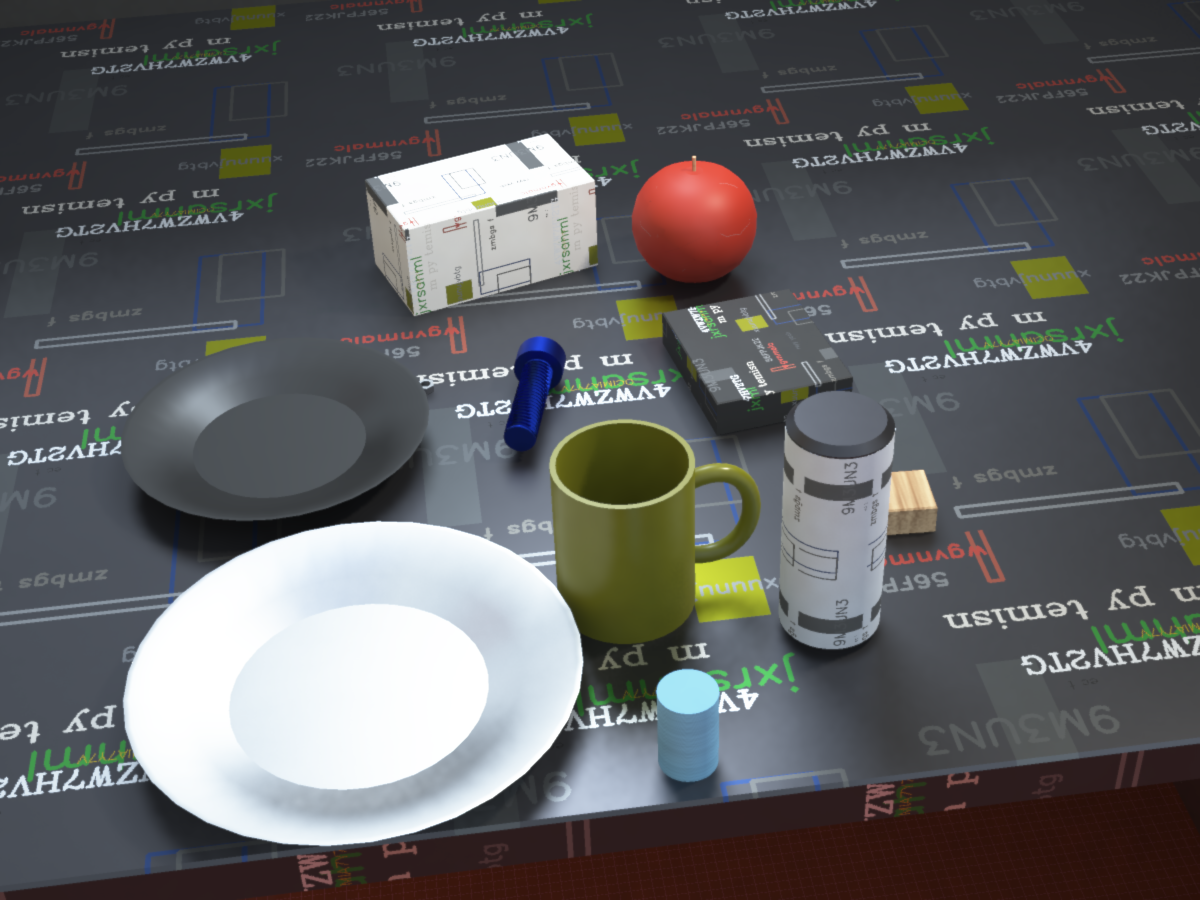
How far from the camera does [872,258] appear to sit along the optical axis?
124.3 cm

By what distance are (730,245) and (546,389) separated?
0.175 meters

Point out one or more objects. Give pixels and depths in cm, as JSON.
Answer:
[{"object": "mug", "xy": [639, 545], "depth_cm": 90.5}, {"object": "bolt", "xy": [533, 389], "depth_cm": 109.0}]

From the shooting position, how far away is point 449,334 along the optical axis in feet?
3.888

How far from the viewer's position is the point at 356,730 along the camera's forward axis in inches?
35.29

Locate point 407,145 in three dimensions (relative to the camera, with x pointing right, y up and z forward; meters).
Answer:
(-0.150, 0.237, 1.398)

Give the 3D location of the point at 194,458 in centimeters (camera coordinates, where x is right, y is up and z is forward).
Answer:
(-24.4, -0.5, 108.0)

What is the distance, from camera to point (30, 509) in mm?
1052

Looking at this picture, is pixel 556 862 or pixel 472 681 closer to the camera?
pixel 472 681

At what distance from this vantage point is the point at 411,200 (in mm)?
1192

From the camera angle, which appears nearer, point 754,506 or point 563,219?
point 754,506

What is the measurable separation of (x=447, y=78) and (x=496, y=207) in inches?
13.59

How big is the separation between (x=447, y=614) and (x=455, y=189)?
0.357 meters

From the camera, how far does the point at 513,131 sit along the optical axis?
4.629ft

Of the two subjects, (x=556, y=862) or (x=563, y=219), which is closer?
(x=563, y=219)

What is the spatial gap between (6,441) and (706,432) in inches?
16.94

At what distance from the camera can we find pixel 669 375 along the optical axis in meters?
1.139

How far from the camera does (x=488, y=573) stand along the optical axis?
97.0 cm
